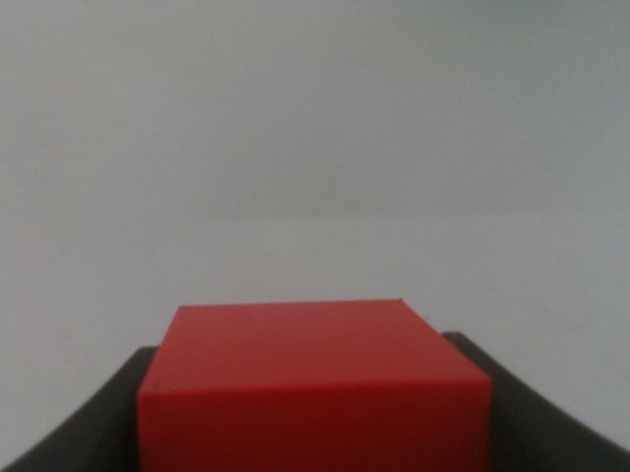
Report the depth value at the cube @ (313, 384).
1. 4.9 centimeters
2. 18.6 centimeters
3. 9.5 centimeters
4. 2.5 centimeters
3
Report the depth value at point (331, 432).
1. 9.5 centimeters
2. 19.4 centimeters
1
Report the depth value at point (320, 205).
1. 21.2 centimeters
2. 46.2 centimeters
1
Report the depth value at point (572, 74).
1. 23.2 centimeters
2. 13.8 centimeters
1
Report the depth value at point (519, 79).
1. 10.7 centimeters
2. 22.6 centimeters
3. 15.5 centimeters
2
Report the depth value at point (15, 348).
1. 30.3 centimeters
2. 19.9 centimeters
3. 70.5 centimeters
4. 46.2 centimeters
2
